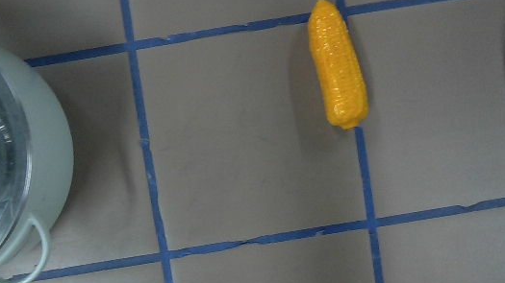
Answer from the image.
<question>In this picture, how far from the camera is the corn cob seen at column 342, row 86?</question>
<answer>17.8 in</answer>
